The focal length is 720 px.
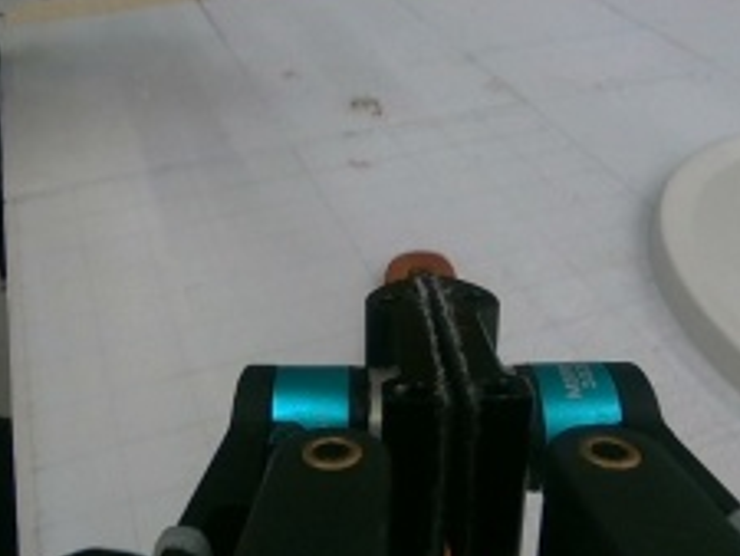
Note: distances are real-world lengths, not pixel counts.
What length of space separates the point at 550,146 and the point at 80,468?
0.801ft

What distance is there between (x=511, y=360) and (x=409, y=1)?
32.5 centimetres

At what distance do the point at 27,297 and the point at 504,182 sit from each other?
193 mm

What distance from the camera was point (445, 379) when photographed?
80mm

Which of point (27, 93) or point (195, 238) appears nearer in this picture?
point (195, 238)

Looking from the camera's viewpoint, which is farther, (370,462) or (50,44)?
(50,44)

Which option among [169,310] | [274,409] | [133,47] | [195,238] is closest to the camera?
[274,409]

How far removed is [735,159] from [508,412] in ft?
0.92

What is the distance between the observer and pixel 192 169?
1.016 ft

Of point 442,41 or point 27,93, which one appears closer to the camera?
point 27,93

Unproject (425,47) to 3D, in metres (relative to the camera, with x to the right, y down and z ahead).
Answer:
(0.032, -0.132, 0.418)

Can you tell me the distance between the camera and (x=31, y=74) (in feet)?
1.25

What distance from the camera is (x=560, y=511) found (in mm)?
65

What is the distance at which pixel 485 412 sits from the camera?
0.241ft

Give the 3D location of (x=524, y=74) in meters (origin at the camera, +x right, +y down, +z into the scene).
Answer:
(0.084, -0.110, 0.395)

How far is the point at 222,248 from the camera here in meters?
0.27

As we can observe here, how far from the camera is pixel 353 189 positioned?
0.986ft

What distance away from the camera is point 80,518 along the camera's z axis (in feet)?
0.59

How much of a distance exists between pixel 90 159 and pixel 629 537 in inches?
11.98

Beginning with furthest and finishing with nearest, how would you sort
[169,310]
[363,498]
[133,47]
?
[133,47]
[169,310]
[363,498]

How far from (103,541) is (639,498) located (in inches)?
5.98

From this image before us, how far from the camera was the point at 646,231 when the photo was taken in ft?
0.93

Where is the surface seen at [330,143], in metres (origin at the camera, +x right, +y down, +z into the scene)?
(-0.018, -0.061, 0.331)
